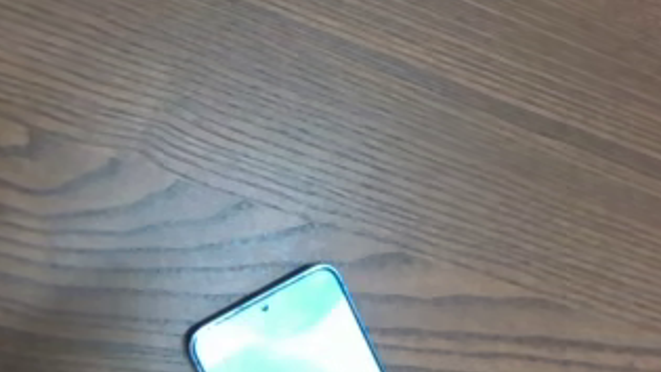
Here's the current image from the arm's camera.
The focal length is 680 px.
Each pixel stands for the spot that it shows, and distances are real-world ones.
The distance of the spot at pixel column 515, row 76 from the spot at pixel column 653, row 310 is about 5.7 in.
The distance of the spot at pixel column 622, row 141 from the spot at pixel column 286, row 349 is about 8.7 in.
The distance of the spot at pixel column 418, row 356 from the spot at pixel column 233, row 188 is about 4.7 in.
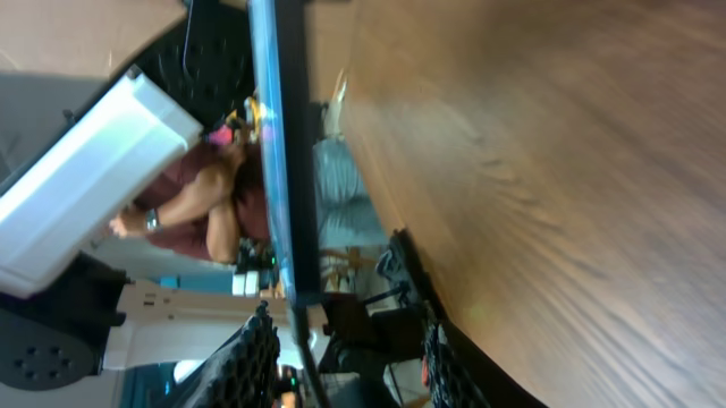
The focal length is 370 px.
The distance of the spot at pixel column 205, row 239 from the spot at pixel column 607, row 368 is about 41.3 in.
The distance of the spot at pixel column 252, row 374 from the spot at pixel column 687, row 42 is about 11.6 in.
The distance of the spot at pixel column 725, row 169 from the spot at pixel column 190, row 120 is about 12.5 in.
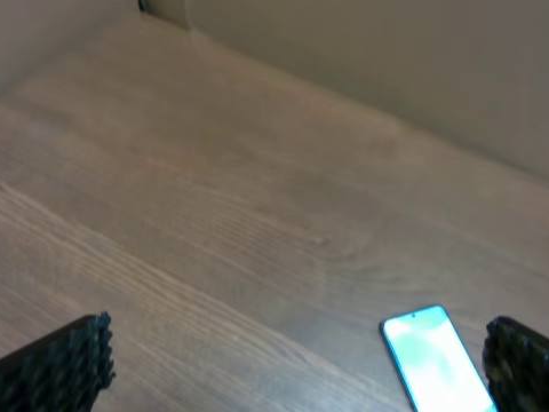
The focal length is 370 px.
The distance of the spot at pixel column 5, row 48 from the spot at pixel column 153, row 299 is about 16.4 in.
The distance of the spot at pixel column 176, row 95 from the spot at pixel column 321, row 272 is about 13.1 in.
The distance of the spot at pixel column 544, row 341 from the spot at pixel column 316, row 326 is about 12.2 in.
